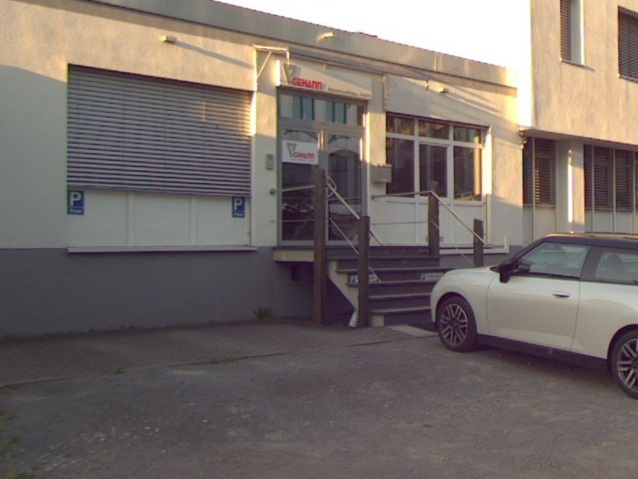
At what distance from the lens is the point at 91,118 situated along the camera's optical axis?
1162 cm

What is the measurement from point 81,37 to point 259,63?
287cm

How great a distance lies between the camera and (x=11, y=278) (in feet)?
35.7

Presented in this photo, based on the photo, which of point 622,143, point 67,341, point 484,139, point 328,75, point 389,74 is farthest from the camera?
point 622,143

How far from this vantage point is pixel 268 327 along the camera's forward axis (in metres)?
11.2

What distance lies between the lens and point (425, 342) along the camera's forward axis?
9500 mm

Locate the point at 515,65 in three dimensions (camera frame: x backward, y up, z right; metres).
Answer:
(-16.89, 3.75, 4.42)

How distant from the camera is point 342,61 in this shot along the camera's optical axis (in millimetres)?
13643

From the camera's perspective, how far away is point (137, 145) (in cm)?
1201

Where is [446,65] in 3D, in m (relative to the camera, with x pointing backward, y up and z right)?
(-15.60, 3.45, 2.61)

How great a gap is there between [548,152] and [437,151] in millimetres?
2739

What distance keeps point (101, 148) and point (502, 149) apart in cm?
865

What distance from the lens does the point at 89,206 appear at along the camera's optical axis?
1172 centimetres

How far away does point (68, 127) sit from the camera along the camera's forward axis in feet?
37.4

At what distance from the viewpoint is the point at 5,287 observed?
35.6ft

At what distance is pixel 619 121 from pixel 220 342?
13.1 m

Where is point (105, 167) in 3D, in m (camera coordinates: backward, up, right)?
(-11.76, 1.02, -3.05)

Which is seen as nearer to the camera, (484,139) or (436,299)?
(436,299)

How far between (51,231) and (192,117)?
8.97 feet

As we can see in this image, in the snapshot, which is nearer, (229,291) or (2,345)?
(2,345)

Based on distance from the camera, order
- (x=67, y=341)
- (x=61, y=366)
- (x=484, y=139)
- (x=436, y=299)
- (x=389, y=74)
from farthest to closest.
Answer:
1. (x=484, y=139)
2. (x=389, y=74)
3. (x=67, y=341)
4. (x=436, y=299)
5. (x=61, y=366)

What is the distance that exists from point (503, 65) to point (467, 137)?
2.07 m

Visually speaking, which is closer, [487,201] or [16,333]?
[16,333]
